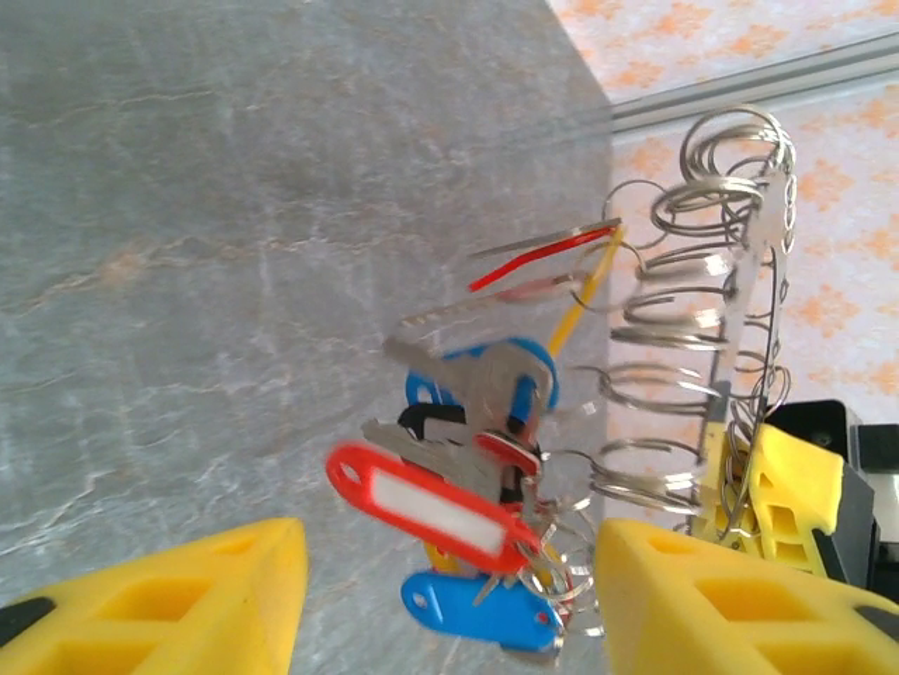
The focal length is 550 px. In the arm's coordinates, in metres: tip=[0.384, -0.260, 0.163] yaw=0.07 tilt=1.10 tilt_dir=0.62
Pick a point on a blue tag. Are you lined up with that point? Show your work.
Blue tag: pixel (516, 619)
Spot straight below the gripper: (45, 463)
Gap right in the picture ≈ 0.063 m
Gap up in the picture ≈ -0.043 m
Picture right, in the arm's axes = (cos(yaw), sin(yaw)) = (cos(0.07), sin(0.07)) = (0.998, 0.070)
Picture up, in the arm's axes = (-sin(yaw), cos(yaw)) = (-0.070, 0.998)
Move = gap right · picture right + gap up · picture up = 0.063 · (0.998, 0.070) + (-0.043) · (-0.070, 0.998) = (0.066, -0.039) m
Target = tip + move = (0.384, -0.260) + (0.066, -0.039) = (0.450, -0.299) m
Distance to move = √(0.066² + (-0.039)²) = 0.077 m
Lined up (within 0.02 m)? 0.077 ≥ 0.02, so no
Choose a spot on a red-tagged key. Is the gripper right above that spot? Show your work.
Red-tagged key: pixel (447, 516)
Spot straight below the gripper: (45, 463)
Gap right in the picture ≈ 0.025 m
Gap up in the picture ≈ -0.004 m
Picture right, in the arm's axes = (cos(yaw), sin(yaw)) = (cos(0.07), sin(0.07)) = (0.998, 0.070)
Picture up, in the arm's axes = (-sin(yaw), cos(yaw)) = (-0.070, 0.998)
Move = gap right · picture right + gap up · picture up = 0.025 · (0.998, 0.070) + (-0.004) · (-0.070, 0.998) = (0.025, -0.002) m
Target = tip + move = (0.384, -0.260) + (0.025, -0.002) = (0.409, -0.262) m
Distance to move = √(0.025² + (-0.002)²) = 0.025 m
Lined up (within 0.02 m)? 0.025 ≥ 0.02, so no
